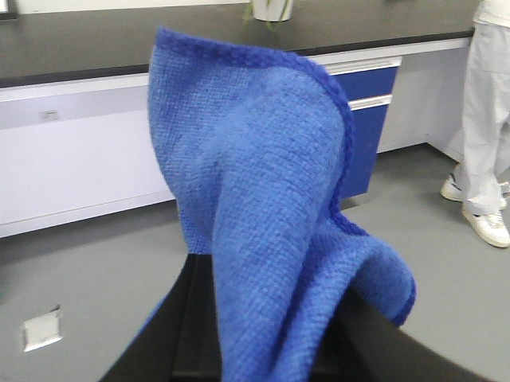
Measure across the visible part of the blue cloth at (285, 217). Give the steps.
Physical size ≈ 7.7 cm
Edge pixels: (234, 45), (321, 338)
Size in the image = √((321 - 234)² + (338 - 45)²) = 306 px
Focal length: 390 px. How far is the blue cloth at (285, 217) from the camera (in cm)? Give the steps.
Depth = focal length × physical size / size in the image = 390 × 7.7 / 306 = 9.8 cm
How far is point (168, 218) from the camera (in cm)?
170.2
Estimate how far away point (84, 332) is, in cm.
122.0
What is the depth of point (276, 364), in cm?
7.9
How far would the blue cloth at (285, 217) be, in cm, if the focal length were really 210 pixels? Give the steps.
Depth = focal length × physical size / size in the image = 210 × 7.7 / 306 = 5.3 cm
